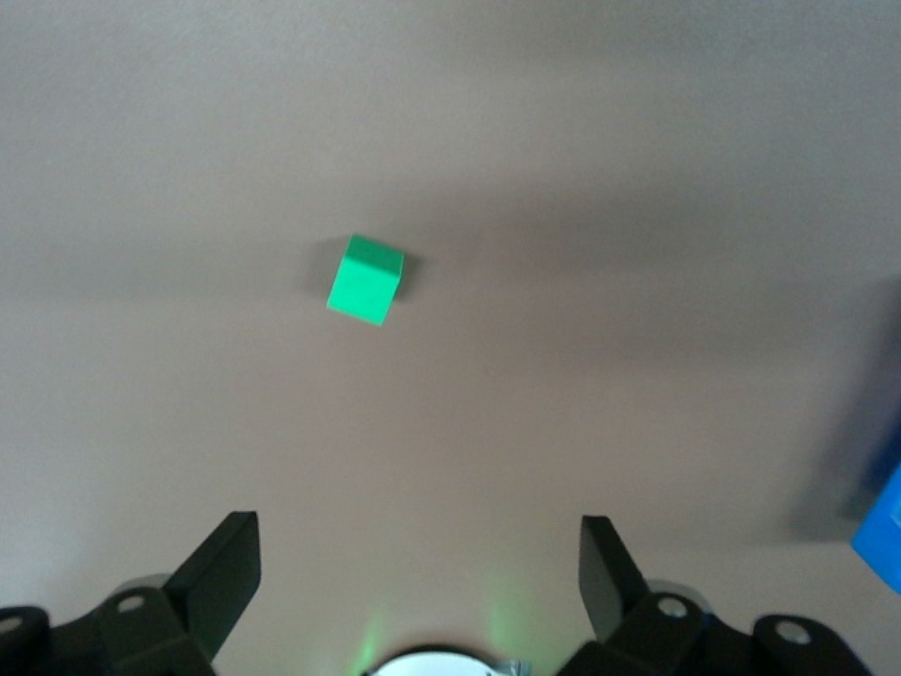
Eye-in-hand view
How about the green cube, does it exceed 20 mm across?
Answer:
yes
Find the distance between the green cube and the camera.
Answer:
roughly 318 mm
